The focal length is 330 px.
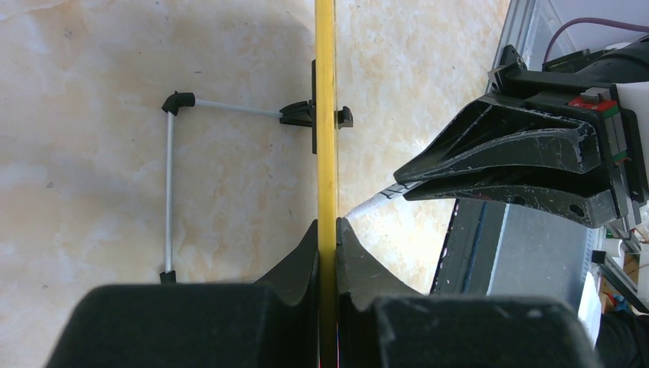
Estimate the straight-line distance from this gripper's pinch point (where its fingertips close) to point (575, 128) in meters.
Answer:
0.120

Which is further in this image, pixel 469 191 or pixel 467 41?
pixel 467 41

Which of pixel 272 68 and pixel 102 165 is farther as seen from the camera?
pixel 272 68

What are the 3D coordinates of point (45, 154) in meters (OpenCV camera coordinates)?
(-0.182, -0.019, 0.210)

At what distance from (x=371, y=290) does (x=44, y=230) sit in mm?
233

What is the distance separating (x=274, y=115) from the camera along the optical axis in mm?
305

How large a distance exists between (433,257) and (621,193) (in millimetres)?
293

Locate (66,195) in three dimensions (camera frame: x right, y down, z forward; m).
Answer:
(-0.173, 0.007, 0.215)

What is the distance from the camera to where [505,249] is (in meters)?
0.531

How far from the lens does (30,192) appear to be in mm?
205

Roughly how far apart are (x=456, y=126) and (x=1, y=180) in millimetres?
292

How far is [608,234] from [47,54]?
1.091 meters

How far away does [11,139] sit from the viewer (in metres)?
0.201

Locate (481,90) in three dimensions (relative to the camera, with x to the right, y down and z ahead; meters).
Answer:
(0.241, -0.147, 0.521)

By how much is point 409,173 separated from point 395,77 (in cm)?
21.3

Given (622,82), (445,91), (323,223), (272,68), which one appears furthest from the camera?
(445,91)

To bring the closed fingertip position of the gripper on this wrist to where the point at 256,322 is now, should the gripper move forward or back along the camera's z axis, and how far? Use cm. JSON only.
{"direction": "back", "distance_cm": 11.8}

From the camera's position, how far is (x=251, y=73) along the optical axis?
0.294 meters

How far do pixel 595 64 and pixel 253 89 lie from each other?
0.805ft

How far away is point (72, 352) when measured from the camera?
0.100 feet

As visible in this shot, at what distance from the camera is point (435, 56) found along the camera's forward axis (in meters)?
0.453

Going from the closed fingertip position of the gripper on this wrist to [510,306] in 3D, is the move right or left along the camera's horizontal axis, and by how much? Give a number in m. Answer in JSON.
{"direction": "right", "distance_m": 0.018}

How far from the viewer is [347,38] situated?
1.190ft

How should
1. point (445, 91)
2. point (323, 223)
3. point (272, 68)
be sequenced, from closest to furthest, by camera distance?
point (323, 223) < point (272, 68) < point (445, 91)

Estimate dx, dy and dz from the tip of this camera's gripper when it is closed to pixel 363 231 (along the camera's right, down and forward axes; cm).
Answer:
(3.7, 3.2, 21.6)

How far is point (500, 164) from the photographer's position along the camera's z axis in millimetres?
188
